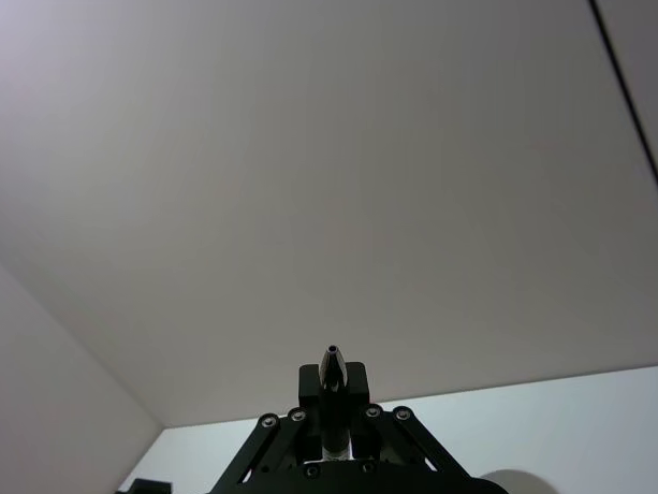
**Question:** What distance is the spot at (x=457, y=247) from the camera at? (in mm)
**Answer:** Approximately 442 mm.

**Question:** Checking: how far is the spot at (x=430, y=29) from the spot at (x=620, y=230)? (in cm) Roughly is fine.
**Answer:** Approximately 24 cm.

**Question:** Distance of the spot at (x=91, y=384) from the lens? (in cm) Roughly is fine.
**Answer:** Approximately 83 cm.

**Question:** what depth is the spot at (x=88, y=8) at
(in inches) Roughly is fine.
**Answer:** Approximately 17 in.

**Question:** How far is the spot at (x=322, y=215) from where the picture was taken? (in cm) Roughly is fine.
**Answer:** Approximately 48 cm.

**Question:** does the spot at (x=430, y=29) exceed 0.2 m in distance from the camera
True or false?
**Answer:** True.

